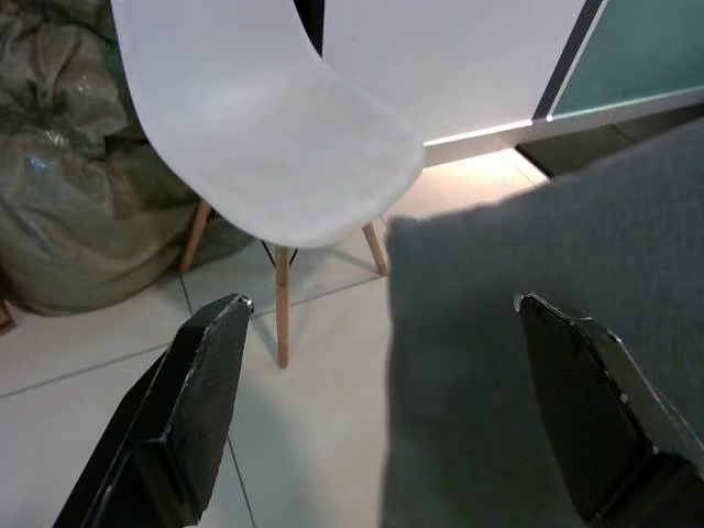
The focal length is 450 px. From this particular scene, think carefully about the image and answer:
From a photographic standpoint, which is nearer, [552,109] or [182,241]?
[182,241]

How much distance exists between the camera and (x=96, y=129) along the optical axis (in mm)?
755

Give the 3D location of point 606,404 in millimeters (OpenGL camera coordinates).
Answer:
(42, -24, -74)

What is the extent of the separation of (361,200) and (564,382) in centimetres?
64.7

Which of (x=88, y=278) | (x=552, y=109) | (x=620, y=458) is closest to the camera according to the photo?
(x=620, y=458)

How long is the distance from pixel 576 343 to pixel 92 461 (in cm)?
8.3

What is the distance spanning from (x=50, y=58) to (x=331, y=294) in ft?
2.227

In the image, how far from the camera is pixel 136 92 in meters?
0.703

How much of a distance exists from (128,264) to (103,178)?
168 millimetres

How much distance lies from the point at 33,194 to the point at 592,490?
93.4 centimetres

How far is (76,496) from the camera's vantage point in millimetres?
61

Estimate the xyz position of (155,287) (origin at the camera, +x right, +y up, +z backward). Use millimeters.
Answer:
(-455, -62, -1016)

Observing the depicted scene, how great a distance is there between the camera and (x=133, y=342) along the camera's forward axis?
3.025ft

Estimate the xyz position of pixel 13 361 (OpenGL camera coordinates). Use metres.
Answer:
(-0.664, -0.197, -0.865)

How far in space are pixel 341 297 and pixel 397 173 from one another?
379 millimetres

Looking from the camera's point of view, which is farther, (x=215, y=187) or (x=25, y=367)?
(x=25, y=367)

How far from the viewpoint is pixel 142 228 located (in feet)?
2.762

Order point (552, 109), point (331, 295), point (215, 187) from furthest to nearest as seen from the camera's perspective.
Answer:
point (552, 109), point (331, 295), point (215, 187)

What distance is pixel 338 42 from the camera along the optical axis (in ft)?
3.316

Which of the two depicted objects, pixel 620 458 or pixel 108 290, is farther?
pixel 108 290

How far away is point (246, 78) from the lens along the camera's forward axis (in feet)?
2.756

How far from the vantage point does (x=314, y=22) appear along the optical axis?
3.146 feet

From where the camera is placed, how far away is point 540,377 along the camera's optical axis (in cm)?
9.9
